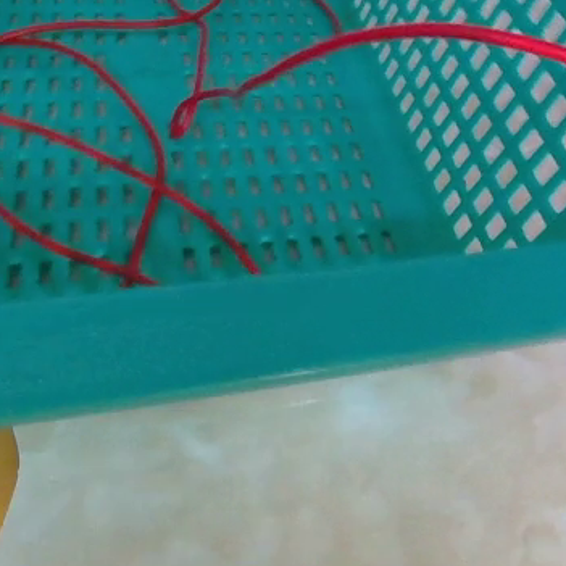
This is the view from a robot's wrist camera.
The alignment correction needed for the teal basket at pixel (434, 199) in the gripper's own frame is 4.0 cm right and 3.0 cm down.
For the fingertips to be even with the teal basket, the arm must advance 14.1 cm.
